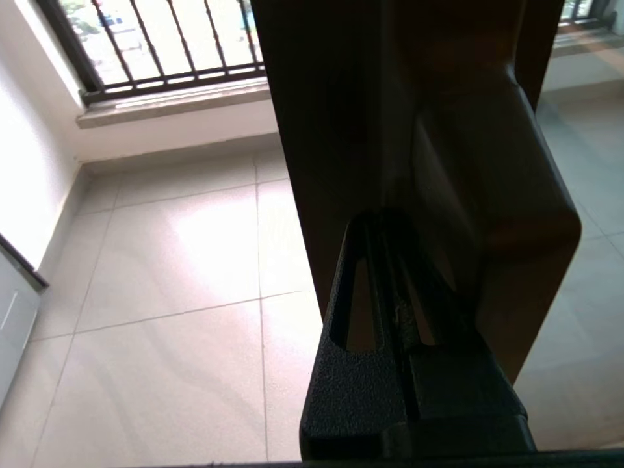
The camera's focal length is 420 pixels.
Input: What's the z-distance of the surface at (2, 107) from the camera?
A) 161 cm
B) 342 cm
Output: A) 161 cm
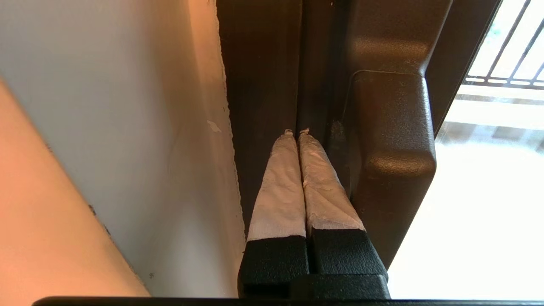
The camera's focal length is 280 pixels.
Input: What's the z-distance of the surface at (531, 203) from the camera?
A) 36 cm
B) 137 cm
C) 18 cm
D) 70 cm
Output: B) 137 cm
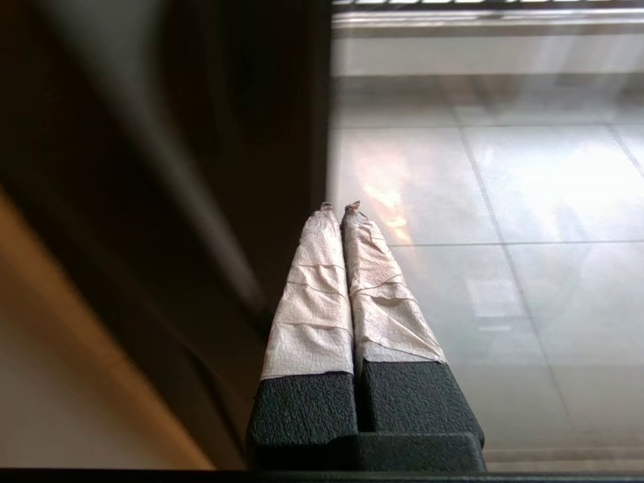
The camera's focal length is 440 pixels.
Input: What's the z-distance of the surface at (520, 38) from the camera?
A) 174 cm
B) 370 cm
C) 789 cm
D) 82 cm
Output: A) 174 cm
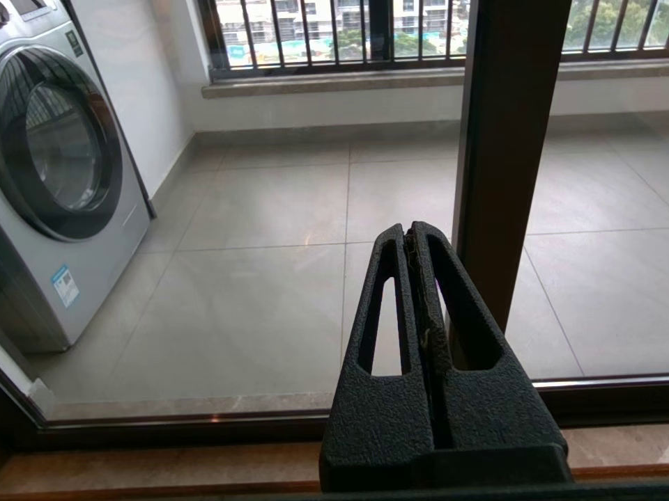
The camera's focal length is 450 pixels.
Input: What's the z-distance of the surface at (495, 164) from the camera?
A) 26 cm
B) 106 cm
C) 52 cm
Output: C) 52 cm
